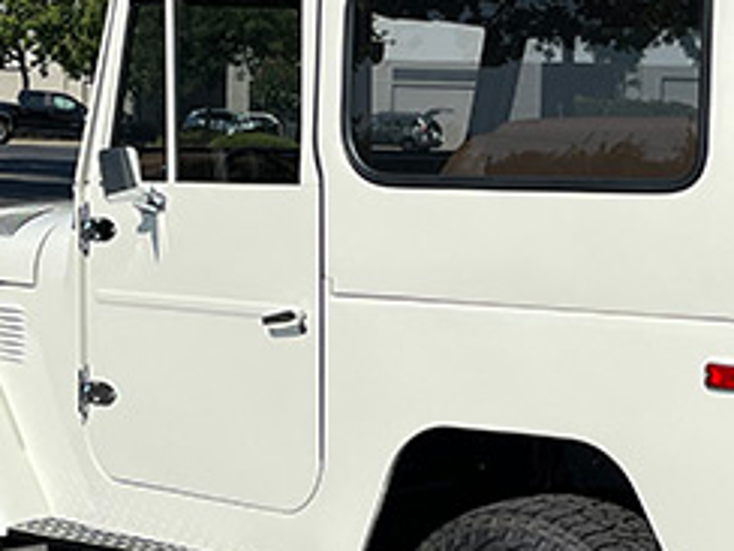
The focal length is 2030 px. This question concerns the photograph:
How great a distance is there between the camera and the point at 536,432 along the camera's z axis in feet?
14.3

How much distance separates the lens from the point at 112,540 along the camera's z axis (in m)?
5.32

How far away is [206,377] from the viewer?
506cm

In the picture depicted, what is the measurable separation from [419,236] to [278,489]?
2.48 ft

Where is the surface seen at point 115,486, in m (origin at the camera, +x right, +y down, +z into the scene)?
(-0.65, 0.55, 5.34)

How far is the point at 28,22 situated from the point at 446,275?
235 ft

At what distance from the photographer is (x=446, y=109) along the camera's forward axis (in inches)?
187

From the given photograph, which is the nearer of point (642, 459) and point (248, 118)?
point (642, 459)

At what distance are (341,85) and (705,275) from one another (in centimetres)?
113

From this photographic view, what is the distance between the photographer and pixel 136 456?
5267mm

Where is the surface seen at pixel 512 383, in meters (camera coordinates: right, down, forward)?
(0.32, 0.24, 4.39)

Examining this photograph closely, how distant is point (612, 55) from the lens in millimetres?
4377

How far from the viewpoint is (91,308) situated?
5380mm

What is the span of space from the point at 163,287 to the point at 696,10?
1.66 metres

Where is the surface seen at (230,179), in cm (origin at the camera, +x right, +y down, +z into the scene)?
(-34, -24, 505)

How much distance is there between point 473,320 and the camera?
4.47 meters

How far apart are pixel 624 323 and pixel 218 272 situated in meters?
1.23

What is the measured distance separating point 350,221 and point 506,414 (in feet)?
2.08

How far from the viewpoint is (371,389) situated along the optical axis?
4662 millimetres

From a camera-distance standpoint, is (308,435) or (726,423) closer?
(726,423)

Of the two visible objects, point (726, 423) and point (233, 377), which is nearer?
point (726, 423)
